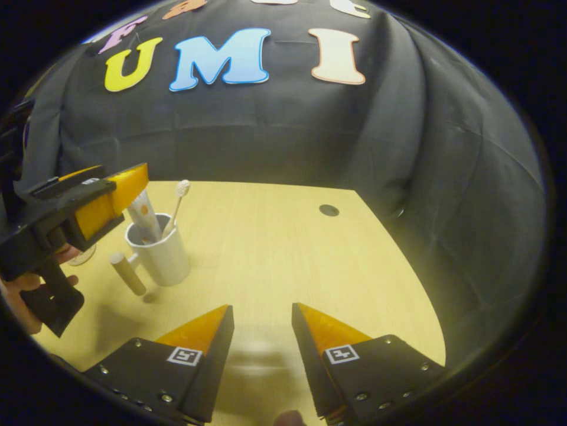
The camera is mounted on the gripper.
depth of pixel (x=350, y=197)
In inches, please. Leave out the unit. 23.2
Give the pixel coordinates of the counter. (x=269, y=248)
